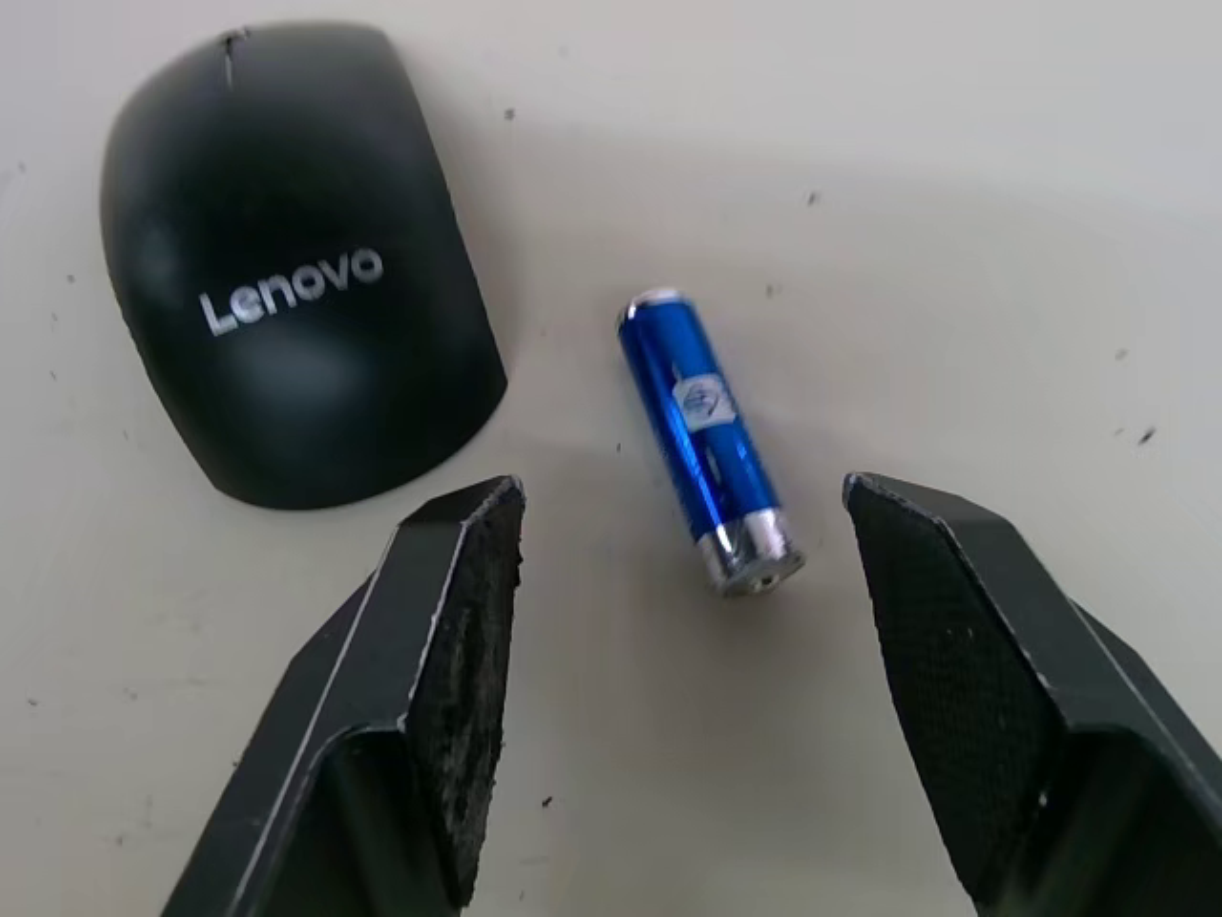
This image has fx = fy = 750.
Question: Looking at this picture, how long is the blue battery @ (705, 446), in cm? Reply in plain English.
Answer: The estimate for the length of the blue battery @ (705, 446) is 5.1 cm.

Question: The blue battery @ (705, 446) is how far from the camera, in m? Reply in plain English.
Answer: The distance between the lens and the blue battery @ (705, 446) is 0.111 m.

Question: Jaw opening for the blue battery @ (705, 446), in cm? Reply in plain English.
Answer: The width across the blue battery @ (705, 446) works out to 1.3 cm.

